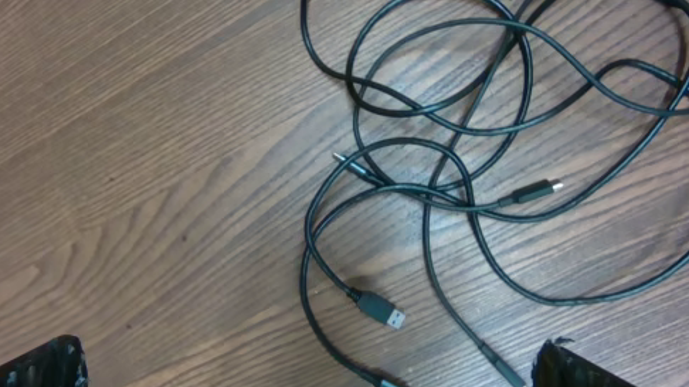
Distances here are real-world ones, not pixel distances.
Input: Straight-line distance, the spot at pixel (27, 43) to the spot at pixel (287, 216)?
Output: 26.8 cm
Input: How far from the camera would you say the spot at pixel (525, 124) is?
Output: 33.3 cm
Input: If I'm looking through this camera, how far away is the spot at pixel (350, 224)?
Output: 34.4 cm
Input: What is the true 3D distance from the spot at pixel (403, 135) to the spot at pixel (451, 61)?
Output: 6.4 cm
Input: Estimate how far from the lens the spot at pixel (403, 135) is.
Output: 34.4 cm
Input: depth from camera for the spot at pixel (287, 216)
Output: 34.8 cm
